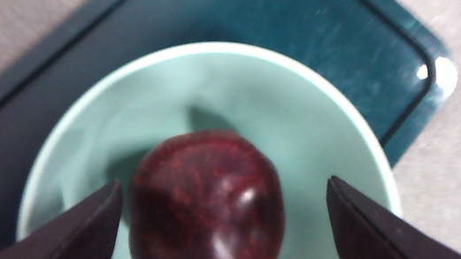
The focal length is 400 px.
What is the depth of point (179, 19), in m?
0.205
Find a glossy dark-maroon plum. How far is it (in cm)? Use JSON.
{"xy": [206, 213], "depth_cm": 12.9}
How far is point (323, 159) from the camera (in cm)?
16.4
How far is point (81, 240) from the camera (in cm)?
9.4
